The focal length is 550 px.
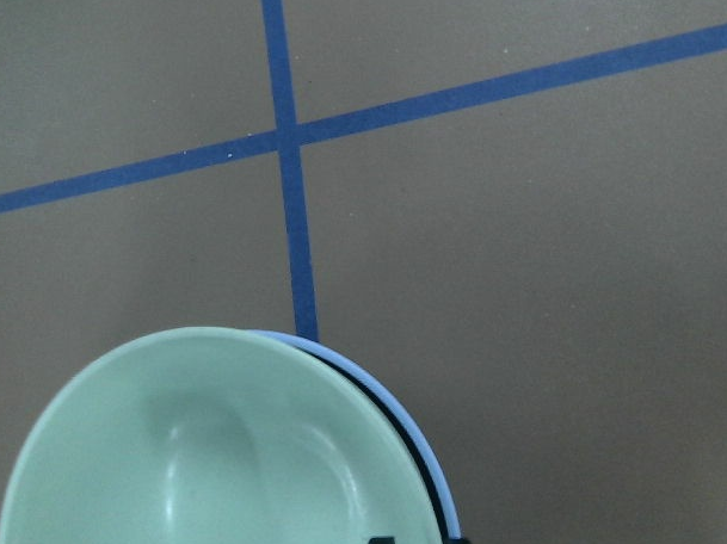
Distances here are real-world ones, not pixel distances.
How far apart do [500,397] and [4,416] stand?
234 millimetres

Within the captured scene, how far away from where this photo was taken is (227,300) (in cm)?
24.4

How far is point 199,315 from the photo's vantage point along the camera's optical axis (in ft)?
0.809

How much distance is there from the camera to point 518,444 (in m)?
0.205

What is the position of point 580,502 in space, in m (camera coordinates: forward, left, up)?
(0.198, -0.078, -0.083)

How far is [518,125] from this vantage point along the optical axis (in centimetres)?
22.1

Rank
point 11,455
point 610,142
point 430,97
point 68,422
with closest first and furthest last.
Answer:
point 68,422 → point 610,142 → point 430,97 → point 11,455

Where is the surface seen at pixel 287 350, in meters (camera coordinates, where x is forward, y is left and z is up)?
(0.190, 0.026, -0.027)

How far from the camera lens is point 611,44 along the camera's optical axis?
8.51 inches

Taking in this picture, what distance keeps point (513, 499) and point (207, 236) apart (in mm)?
169

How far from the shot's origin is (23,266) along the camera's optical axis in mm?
276

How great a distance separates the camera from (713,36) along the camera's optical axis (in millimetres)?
207

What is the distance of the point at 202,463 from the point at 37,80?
222 millimetres

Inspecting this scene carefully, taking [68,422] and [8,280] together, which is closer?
[68,422]

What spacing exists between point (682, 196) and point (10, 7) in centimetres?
34.8

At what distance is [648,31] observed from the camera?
0.213 meters

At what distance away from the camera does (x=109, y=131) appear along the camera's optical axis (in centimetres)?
27.3

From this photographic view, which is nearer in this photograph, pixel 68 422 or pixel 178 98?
pixel 68 422

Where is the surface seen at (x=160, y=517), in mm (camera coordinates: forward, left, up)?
(204, 75, -91)

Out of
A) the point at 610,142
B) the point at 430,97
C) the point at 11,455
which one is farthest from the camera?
the point at 11,455

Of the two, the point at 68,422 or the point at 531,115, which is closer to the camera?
the point at 68,422

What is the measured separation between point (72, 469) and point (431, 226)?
0.521 ft

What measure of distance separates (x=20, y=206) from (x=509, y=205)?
0.241 meters
